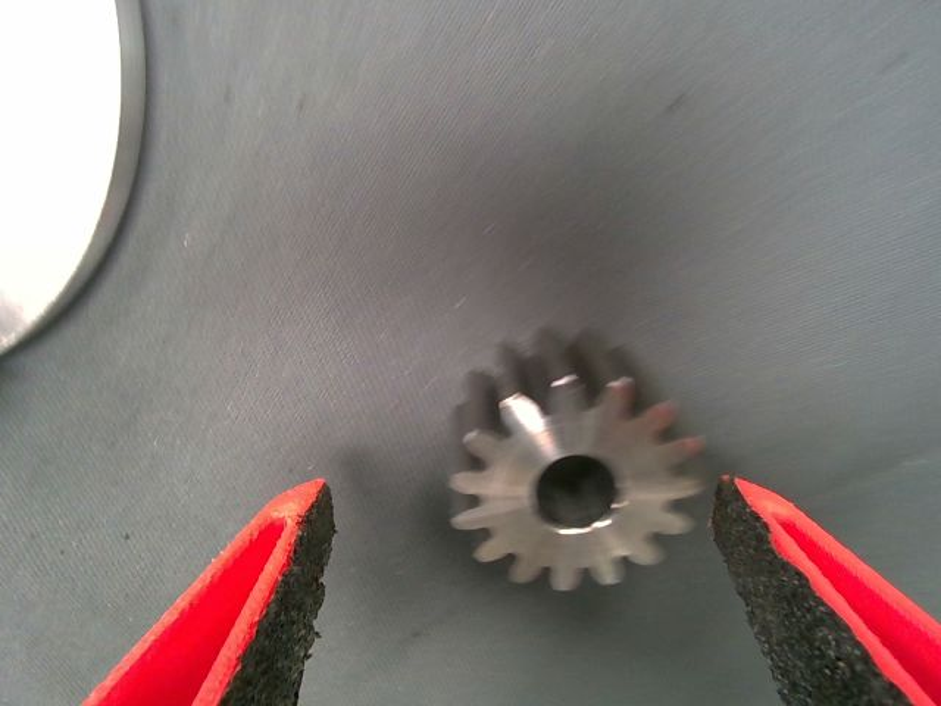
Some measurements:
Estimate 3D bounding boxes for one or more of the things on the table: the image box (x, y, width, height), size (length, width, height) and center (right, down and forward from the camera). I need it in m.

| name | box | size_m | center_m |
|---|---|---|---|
| metal gear | [450, 331, 253, 259] | [0.040, 0.039, 0.025] | [0.018, 0.018, 0.106] |

